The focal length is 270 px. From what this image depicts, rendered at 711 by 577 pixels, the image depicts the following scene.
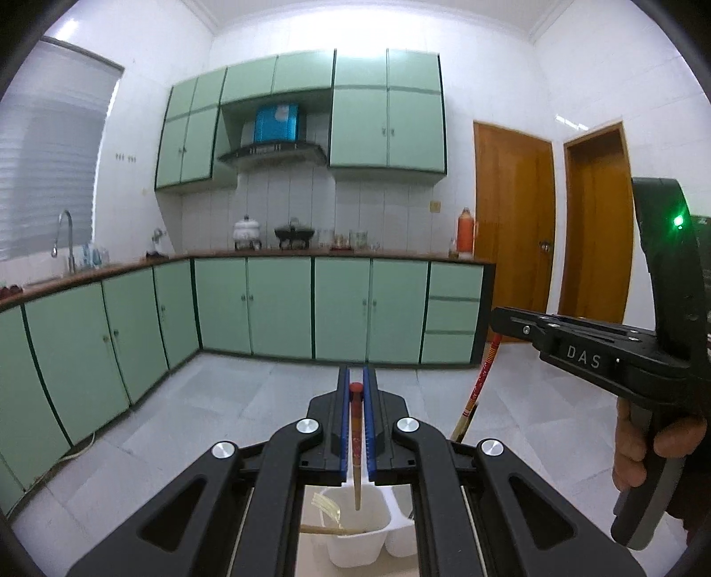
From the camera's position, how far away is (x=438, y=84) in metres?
1.430

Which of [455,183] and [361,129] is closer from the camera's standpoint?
[361,129]

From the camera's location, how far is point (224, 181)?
1.920m

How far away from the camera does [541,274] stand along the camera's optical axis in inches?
85.13

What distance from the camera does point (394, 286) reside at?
171.0cm

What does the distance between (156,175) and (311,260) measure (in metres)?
1.652

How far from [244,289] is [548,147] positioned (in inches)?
118.93

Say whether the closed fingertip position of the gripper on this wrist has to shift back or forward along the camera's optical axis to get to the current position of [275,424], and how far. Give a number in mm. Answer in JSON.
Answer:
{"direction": "forward", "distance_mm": 1100}

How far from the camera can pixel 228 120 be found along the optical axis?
1.725 m

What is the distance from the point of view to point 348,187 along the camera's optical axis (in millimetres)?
2091

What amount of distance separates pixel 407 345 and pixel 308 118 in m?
2.032

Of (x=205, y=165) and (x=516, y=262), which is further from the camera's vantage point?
(x=516, y=262)

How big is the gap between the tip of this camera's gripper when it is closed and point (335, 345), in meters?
1.734

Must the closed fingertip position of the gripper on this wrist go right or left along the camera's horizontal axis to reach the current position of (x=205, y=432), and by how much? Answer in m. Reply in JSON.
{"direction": "left", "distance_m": 0.733}

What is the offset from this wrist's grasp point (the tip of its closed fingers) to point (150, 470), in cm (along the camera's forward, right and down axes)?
(61.2, -87.0, 68.2)

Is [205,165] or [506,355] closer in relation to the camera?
[205,165]

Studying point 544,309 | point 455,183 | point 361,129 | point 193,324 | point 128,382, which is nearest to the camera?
point 128,382

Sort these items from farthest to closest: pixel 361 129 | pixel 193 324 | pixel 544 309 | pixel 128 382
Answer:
pixel 544 309 → pixel 193 324 → pixel 361 129 → pixel 128 382

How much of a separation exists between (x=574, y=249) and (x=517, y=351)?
1.153m

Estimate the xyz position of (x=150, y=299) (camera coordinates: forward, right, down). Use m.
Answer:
(1.305, -1.235, -0.016)

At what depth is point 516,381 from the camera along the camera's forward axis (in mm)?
1635

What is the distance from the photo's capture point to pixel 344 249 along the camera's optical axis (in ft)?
5.819

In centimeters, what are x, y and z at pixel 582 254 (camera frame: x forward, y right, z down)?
(193.0, 220.1, -46.0)

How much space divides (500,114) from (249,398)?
3051 mm

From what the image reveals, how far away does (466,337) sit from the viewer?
1.763m

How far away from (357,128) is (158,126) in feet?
5.798

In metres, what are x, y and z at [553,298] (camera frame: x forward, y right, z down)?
(2.156, 1.940, -0.043)
